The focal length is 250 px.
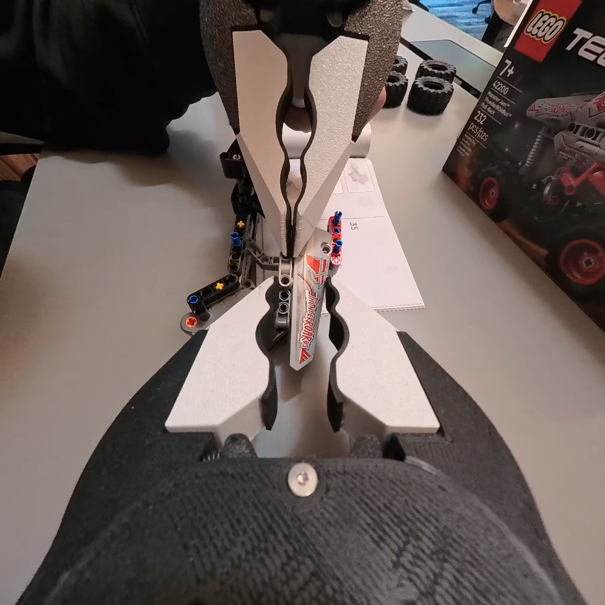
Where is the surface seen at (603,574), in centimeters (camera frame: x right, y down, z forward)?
(14.6, 13.2, 12.3)

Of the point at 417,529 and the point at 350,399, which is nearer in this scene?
the point at 417,529

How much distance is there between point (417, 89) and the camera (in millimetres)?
341

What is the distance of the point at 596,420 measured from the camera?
0.16 metres

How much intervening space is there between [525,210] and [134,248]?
0.34 meters

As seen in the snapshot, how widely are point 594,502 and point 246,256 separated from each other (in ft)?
0.79

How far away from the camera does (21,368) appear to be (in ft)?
0.53

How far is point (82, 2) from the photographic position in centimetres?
19.3

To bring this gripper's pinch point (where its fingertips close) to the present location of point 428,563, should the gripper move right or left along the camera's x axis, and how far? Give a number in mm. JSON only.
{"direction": "right", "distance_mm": 20}

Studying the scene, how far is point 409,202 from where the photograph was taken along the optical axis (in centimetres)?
25.8

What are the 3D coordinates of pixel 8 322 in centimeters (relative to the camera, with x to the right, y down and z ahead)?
(-20.4, 1.4, 17.6)

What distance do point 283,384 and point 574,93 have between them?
27.6 cm

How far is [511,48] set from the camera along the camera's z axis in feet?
0.65

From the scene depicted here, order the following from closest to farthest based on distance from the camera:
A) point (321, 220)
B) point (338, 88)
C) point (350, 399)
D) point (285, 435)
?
point (350, 399) < point (338, 88) < point (285, 435) < point (321, 220)

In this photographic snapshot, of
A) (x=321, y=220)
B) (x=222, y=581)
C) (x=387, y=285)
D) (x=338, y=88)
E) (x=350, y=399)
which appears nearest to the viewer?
(x=222, y=581)

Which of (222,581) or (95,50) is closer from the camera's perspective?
(222,581)

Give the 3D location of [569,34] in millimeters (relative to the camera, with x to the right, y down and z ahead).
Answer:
(176, -177, 168)

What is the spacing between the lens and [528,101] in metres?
0.20

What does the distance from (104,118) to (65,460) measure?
0.29 m

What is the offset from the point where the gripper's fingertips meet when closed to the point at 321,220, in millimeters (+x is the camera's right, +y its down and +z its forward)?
(18, -63, 86)

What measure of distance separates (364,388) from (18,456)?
19.3 centimetres

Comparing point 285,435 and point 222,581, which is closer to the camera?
point 222,581

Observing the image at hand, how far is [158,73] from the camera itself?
0.21 metres

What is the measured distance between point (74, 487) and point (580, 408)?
11.74 inches

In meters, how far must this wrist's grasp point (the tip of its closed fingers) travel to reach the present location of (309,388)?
0.07

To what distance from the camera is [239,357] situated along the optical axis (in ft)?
0.27

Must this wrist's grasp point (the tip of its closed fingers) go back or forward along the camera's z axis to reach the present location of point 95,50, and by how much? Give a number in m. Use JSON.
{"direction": "forward", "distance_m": 0.054}
